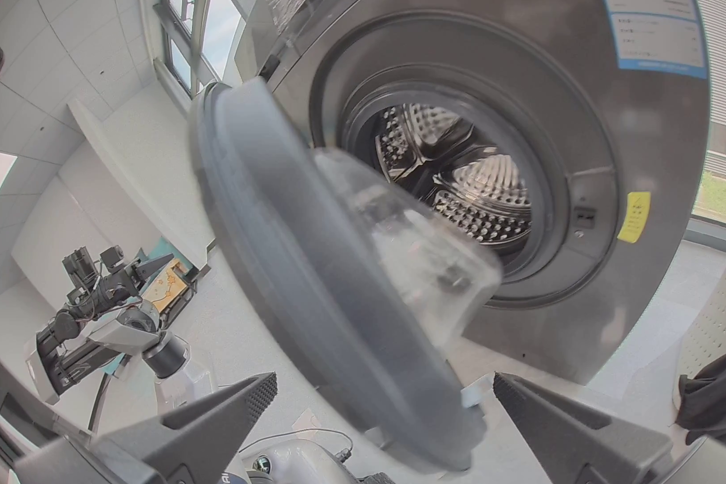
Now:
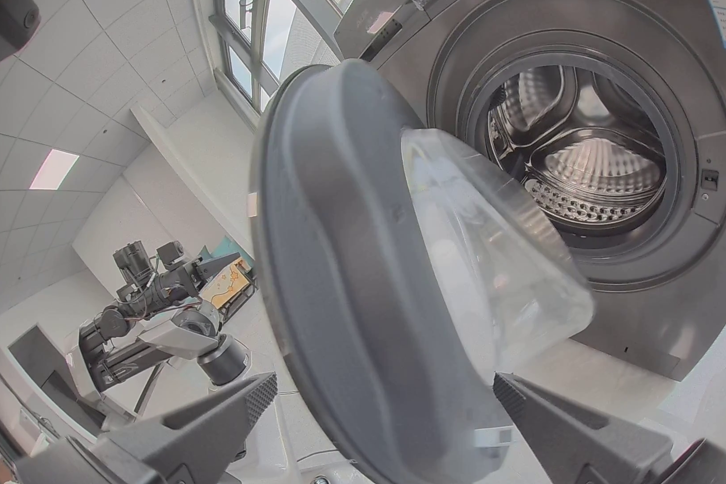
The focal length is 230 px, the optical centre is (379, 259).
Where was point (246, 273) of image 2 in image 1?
[183, 276]
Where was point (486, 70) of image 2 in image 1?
[354, 105]
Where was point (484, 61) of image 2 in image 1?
[350, 96]
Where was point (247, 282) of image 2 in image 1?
[185, 286]
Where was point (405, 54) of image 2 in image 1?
[288, 85]
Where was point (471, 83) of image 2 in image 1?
[343, 116]
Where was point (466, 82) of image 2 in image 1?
[340, 115]
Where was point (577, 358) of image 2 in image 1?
[482, 360]
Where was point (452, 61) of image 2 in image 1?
[325, 95]
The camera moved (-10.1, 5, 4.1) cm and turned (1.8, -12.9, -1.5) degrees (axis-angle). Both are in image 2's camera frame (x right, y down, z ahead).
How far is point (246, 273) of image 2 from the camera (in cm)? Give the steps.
In image 1: (183, 276)
Lens distortion: too large to triangulate
Depth by eye ≈ 238.1 cm
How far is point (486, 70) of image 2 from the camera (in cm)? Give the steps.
In image 1: (354, 105)
Lens distortion: too large to triangulate
Depth by eye ≈ 21.9 cm
